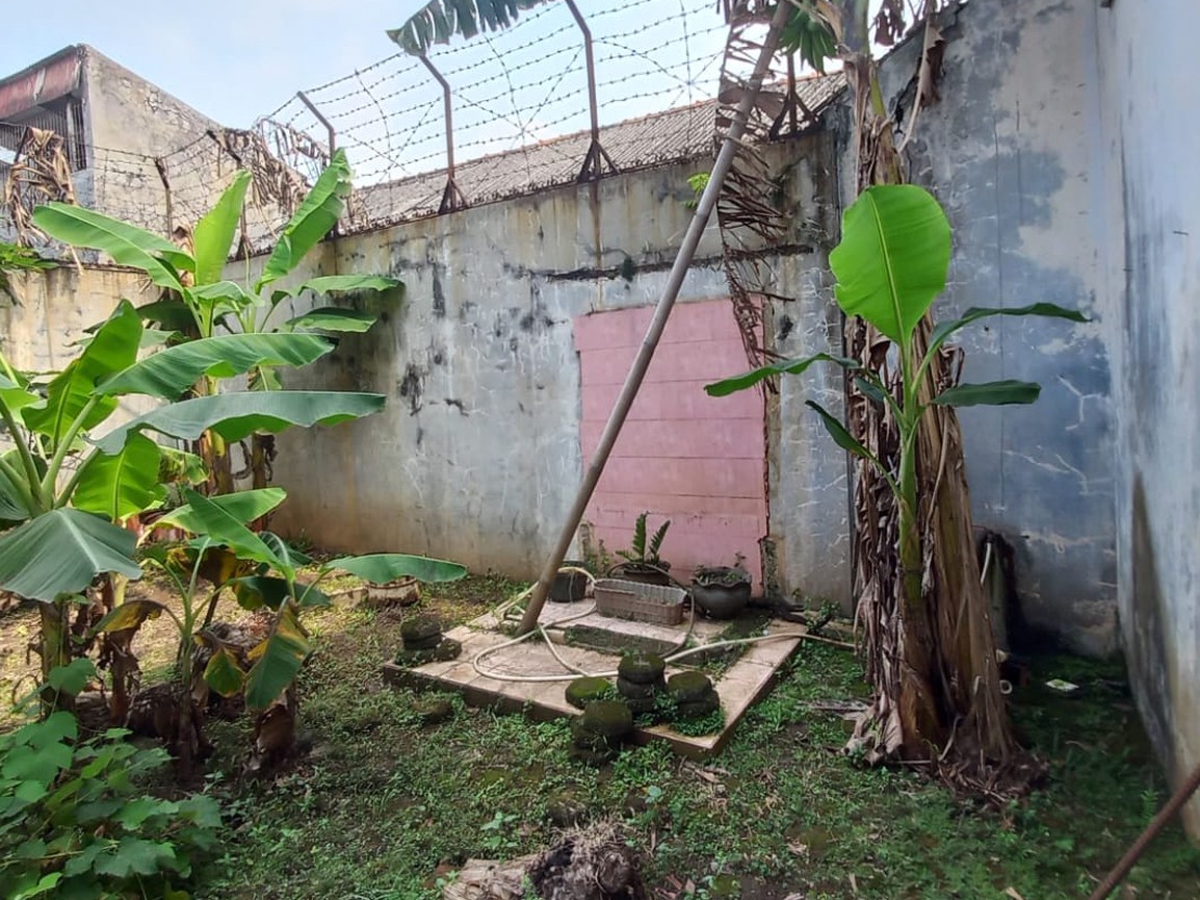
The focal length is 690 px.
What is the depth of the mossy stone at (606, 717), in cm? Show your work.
Edges: (577, 722), (634, 722)
Physical size ~ 22.5 cm
Size in pixels = 634 - 577 = 57 px
Distance from the camera = focal length * physical size / size in pixels = 690 * 22.5 / 57 = 272.4 cm
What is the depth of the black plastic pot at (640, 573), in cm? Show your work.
Edges: (611, 569), (673, 579)
Physical size ~ 38.4 cm
Size in pixels = sqrt((673 - 611)**2 + (579 - 569)**2) = 63 px
Distance from the camera = focal length * physical size / size in pixels = 690 * 38.4 / 63 = 420.6 cm
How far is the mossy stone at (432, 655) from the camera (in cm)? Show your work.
Edges: (394, 659), (462, 646)
Physical size ~ 35.7 cm
Size in pixels = sqrt((462 - 394)**2 + (659 - 646)**2) = 69 px
Distance from the camera = focal length * physical size / size in pixels = 690 * 35.7 / 69 = 357.0 cm
